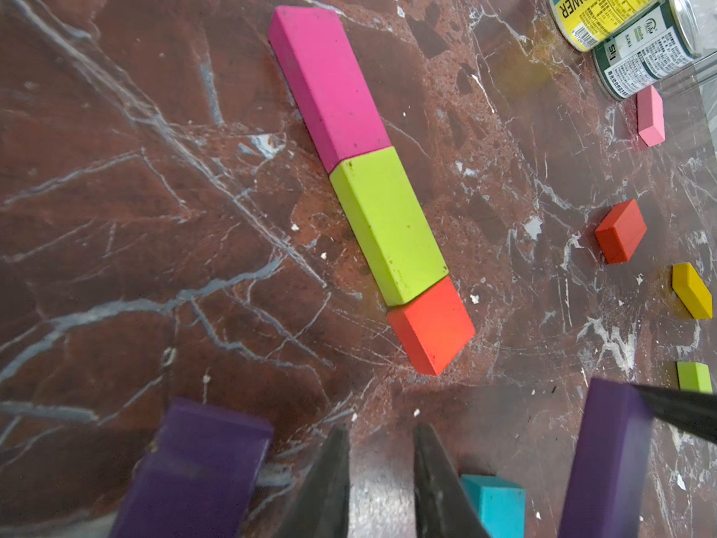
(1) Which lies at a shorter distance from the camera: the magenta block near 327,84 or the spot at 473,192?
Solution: the magenta block near 327,84
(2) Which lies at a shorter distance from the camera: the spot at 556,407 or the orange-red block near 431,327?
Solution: the orange-red block near 431,327
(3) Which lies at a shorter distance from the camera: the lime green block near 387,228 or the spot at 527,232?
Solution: the lime green block near 387,228
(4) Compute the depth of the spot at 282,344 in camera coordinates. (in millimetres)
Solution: 113 millimetres
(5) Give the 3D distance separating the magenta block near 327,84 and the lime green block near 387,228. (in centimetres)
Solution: 5.9 centimetres
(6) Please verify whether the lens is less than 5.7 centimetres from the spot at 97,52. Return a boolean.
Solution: false
